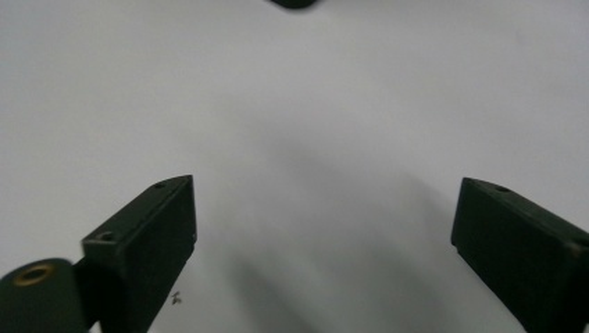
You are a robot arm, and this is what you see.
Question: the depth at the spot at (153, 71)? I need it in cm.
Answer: 17.2 centimeters

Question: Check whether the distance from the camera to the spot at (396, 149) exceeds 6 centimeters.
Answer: yep

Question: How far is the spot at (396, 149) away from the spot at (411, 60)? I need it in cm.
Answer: 6.1 centimeters

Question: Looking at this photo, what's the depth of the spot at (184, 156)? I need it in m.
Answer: 0.145 meters

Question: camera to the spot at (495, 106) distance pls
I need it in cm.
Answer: 15.4 centimeters

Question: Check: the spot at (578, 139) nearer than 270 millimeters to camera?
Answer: yep

